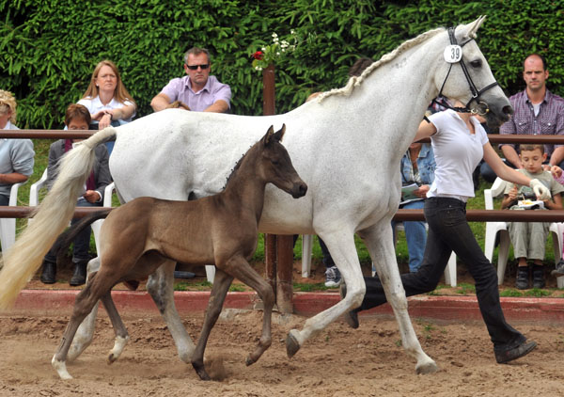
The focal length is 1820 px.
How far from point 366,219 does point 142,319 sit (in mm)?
3173

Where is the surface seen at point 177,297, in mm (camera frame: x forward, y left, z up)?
(14109, 813, -769)

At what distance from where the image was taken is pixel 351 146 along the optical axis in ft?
37.0

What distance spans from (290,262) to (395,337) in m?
1.11

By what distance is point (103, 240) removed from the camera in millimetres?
10859

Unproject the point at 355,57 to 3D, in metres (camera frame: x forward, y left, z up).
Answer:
(19.66, -0.80, 1.52)

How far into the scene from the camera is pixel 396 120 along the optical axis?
11406 mm

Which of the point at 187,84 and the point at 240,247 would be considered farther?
the point at 187,84

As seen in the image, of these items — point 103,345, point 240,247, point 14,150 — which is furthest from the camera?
point 14,150

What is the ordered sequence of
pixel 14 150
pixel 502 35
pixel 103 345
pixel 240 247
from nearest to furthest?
pixel 240 247
pixel 103 345
pixel 14 150
pixel 502 35

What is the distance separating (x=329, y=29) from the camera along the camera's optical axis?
1975 centimetres

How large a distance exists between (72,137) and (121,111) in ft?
9.27

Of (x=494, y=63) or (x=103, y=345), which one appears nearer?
(x=103, y=345)

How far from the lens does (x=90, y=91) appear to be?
16.8m

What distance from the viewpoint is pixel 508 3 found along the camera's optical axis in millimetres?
19328

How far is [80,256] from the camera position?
1510 centimetres

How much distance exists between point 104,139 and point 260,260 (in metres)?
4.99

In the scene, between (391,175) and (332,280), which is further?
(332,280)

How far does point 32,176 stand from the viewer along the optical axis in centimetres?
2006

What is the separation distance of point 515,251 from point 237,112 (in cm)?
550

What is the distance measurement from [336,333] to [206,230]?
2.96 meters

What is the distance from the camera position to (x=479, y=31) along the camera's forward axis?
19.3 m

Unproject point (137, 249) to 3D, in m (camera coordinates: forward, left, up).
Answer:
(10.74, 0.85, -0.30)
